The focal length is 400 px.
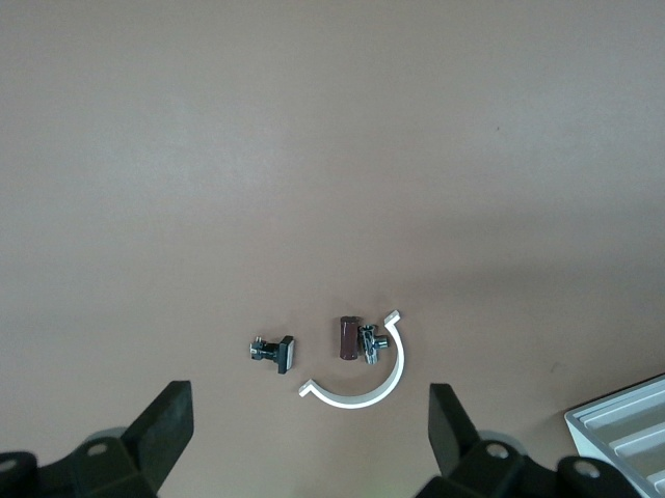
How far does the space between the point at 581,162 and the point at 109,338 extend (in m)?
0.762

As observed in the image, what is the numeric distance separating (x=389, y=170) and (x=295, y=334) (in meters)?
0.286

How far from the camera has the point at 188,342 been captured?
62.9 cm

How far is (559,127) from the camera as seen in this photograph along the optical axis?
0.572m

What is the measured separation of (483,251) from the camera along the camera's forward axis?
0.603 m

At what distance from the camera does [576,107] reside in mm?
567

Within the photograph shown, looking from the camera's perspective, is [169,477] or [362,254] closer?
[362,254]

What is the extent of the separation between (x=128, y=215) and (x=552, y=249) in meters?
0.636

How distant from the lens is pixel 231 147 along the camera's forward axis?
1.899 feet

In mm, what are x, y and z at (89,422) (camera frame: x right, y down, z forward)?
(-401, 277, 651)

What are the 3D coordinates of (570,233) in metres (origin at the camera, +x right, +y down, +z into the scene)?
(0.352, -0.029, 0.598)

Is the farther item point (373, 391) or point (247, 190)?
point (373, 391)

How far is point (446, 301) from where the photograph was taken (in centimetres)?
61.6

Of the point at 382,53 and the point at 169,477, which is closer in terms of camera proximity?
the point at 382,53

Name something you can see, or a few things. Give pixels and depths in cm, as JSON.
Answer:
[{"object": "small black clip", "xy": [276, 353], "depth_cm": 60.5}]

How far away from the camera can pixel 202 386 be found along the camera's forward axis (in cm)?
64.1

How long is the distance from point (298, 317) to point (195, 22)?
44.6cm

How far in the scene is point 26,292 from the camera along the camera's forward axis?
615 millimetres
